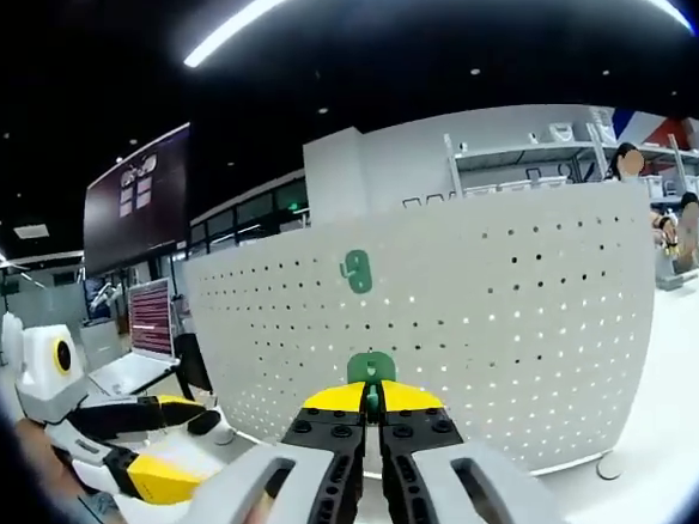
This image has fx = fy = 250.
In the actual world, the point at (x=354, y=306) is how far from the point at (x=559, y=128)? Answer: 2.65 m
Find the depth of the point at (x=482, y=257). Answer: 0.21 m
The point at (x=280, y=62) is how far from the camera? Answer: 1.60 m
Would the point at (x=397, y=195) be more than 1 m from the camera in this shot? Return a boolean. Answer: True
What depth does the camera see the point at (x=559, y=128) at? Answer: 1.51 m
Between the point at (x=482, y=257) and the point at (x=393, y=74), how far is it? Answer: 2.46 m
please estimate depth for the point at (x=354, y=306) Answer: 0.27 m
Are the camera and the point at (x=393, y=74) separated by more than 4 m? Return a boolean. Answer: False
